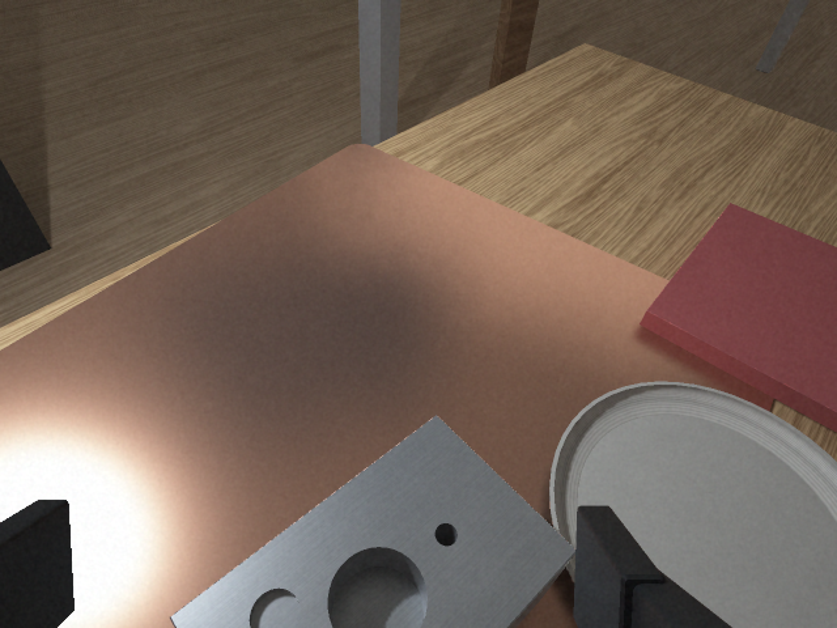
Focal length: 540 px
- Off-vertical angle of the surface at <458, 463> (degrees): 90
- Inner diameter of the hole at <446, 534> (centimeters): 0.8
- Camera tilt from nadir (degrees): 43
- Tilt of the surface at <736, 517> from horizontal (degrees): 0
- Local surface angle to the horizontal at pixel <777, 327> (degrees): 0
